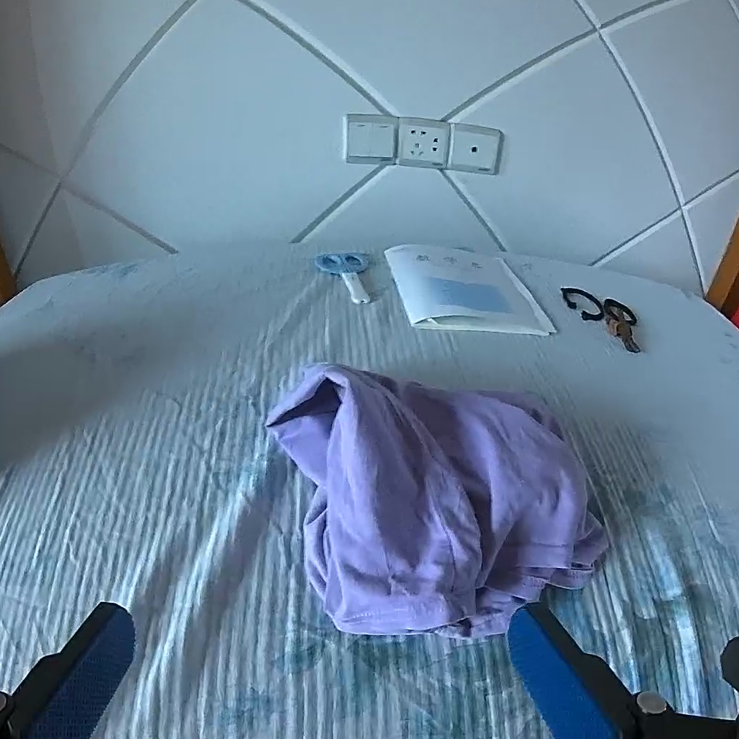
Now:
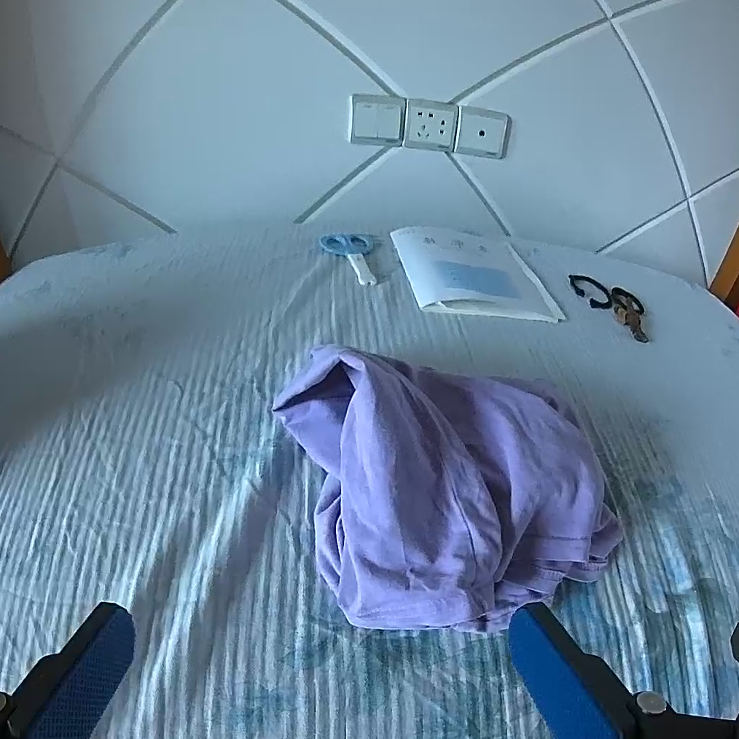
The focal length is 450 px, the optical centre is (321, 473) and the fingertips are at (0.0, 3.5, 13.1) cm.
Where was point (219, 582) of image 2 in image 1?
[213, 588]
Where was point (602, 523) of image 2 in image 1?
[586, 531]
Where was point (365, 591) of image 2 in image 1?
[349, 597]
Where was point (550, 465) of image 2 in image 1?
[531, 475]
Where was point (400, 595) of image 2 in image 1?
[382, 600]
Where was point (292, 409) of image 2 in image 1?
[284, 425]
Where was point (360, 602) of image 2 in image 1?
[344, 607]
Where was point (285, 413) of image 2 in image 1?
[278, 429]
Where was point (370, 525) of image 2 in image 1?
[354, 534]
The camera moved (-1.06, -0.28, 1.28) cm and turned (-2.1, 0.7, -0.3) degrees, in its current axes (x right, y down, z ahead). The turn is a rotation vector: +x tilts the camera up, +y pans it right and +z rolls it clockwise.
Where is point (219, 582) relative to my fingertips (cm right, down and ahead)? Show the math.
In image 1: (213, 588)
Lens distortion: too large to triangulate
Estimated depth: about 27.3 cm
Right of the camera: about -6.4 cm
Down from the camera: about 6.9 cm
Offset = (right, down, depth) - fingertips = (-6.4, 6.9, 27.3) - (0.0, 3.5, 13.1) = (-6.4, 3.4, 14.2) cm
Is that point where the fingertips would close? no
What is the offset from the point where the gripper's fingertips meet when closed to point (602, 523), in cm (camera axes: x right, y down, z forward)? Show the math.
In image 1: (586, 531)
Lens distortion: too large to triangulate
Estimated depth: about 25.6 cm
Right of the camera: about 18.7 cm
Down from the camera: about 3.3 cm
Offset = (right, down, depth) - fingertips = (18.7, 3.3, 25.6) - (0.0, 3.5, 13.1) = (18.7, -0.2, 12.5) cm
Is that point where the fingertips would close? no
